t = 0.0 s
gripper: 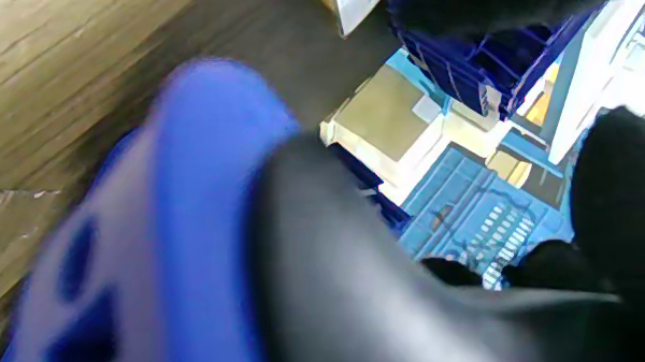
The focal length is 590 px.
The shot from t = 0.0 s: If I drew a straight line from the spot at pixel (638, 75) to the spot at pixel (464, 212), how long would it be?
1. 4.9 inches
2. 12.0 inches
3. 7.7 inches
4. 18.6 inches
2
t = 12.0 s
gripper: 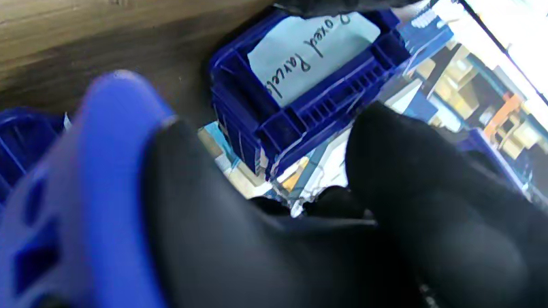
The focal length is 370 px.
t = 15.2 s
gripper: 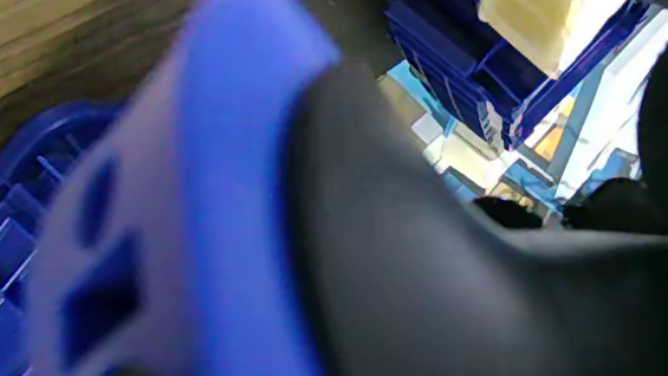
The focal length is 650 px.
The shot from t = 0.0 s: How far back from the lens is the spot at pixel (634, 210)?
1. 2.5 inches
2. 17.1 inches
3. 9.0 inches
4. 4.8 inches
1
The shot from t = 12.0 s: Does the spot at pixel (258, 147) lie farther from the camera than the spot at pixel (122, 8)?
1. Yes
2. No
1
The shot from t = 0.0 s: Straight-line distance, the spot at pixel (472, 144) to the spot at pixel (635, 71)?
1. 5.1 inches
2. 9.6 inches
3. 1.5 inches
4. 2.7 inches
2
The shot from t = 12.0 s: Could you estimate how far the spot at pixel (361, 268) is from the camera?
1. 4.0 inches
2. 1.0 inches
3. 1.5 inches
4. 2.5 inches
4
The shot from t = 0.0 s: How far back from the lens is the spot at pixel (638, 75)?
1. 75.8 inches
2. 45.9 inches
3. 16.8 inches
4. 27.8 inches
4
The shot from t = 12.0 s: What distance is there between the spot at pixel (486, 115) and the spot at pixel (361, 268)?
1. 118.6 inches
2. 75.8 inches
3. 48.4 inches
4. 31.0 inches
3
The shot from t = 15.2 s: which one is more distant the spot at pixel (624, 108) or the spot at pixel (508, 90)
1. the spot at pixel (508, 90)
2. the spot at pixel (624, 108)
2
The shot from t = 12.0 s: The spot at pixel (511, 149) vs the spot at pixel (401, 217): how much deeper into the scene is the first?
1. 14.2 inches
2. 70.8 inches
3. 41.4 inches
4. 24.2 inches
3
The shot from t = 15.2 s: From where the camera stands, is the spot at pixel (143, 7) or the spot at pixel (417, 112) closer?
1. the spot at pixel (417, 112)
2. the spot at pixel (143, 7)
2
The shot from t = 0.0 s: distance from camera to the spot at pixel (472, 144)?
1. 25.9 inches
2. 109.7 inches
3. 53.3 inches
1
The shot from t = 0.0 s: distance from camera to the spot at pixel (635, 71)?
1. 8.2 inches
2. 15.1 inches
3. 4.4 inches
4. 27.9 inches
4
